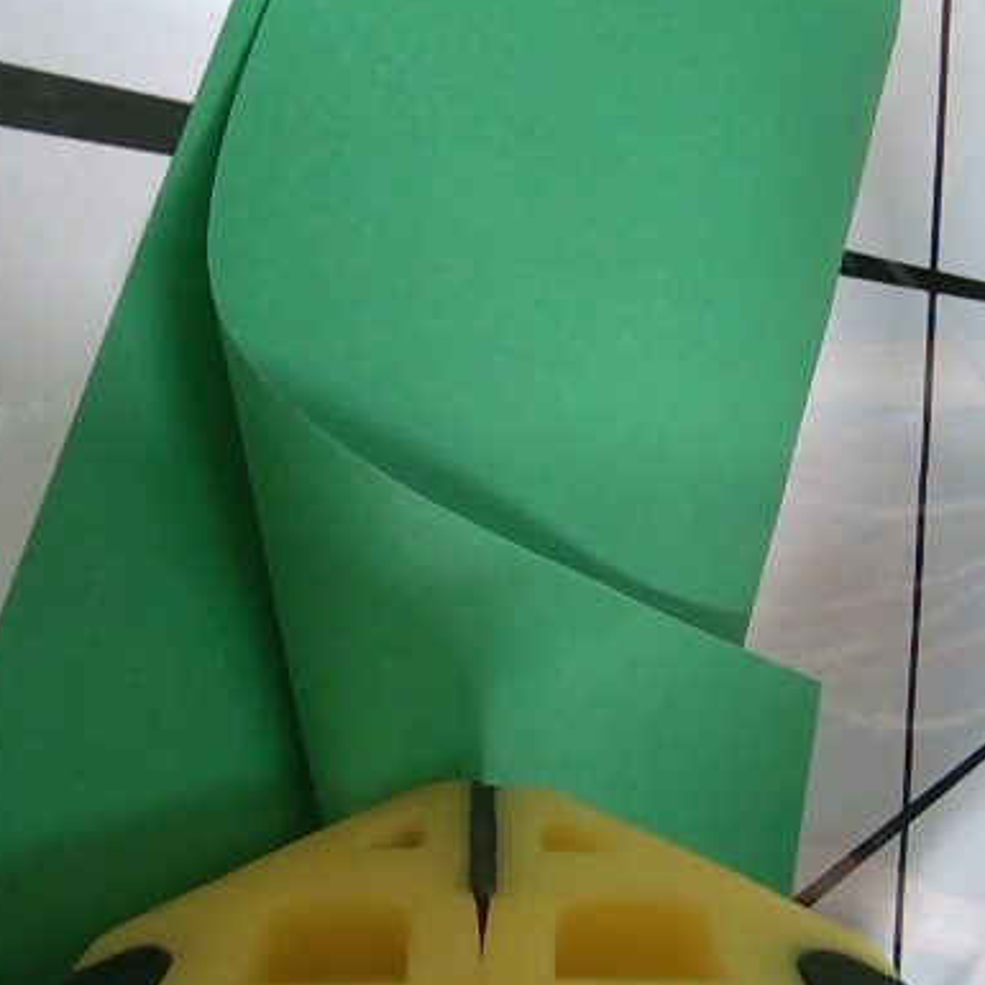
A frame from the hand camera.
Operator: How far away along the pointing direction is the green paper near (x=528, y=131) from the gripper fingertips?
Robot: around 33 mm
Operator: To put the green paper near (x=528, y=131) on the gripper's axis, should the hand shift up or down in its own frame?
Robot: up
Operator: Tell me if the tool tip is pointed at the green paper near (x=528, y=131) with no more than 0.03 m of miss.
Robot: no
